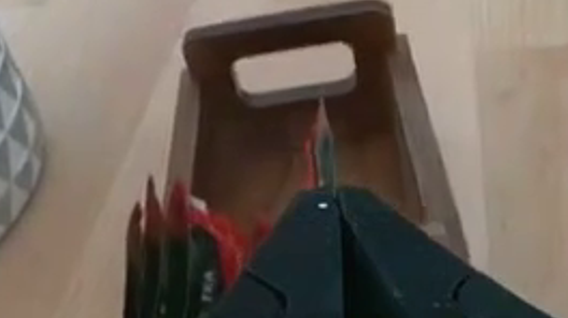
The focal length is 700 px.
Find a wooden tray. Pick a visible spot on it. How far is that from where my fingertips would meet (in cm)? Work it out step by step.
Where the fingertips would meet: pixel (326, 206), depth ~ 11.0 cm
Wooden tray: pixel (239, 138), depth ~ 23.9 cm
Ahead = object depth - fingertip depth = 23.9 - 11.0 = 12.9 cm
Right of the fingertips ~ -1.8 cm
Down from the fingertips ~ -0.1 cm
Total distance = sqrt(ahead**2 + right**2 + down**2) = sqrt(12.9**2 + (-1.8)**2 + (-0.1)**2) = 13.0 cm
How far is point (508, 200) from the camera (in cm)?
23.0
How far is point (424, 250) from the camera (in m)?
0.080
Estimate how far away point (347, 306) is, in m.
0.086
